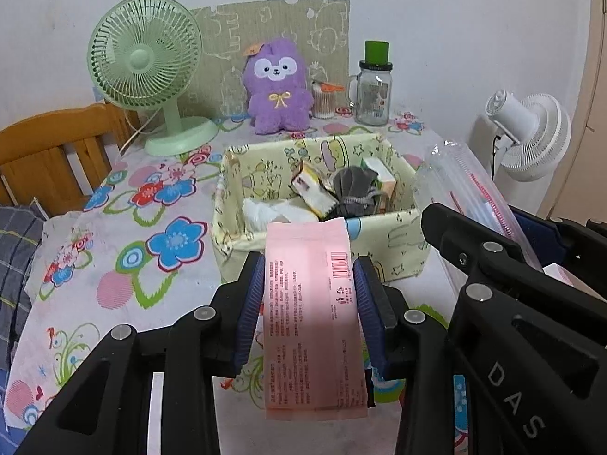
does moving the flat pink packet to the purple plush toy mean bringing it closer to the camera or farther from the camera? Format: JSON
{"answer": "farther"}
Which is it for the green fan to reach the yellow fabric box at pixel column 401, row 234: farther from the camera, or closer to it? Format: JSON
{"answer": "closer"}
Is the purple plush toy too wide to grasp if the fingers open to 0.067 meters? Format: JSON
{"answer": true}
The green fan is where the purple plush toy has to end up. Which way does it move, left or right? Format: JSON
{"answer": "left"}
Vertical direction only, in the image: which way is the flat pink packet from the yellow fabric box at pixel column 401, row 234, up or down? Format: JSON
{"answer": "down"}
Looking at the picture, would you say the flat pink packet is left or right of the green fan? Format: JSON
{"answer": "right"}
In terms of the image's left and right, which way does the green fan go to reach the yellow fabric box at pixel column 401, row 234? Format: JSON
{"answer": "right"}
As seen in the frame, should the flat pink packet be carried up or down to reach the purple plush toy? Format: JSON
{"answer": "up"}
